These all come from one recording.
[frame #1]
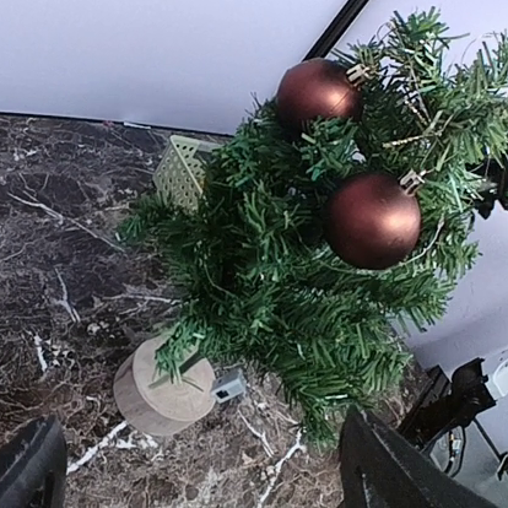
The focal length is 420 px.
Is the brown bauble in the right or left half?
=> Right.
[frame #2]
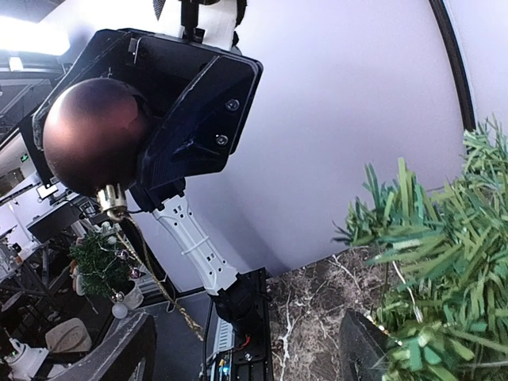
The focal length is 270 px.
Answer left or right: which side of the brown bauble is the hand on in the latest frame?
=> Right.
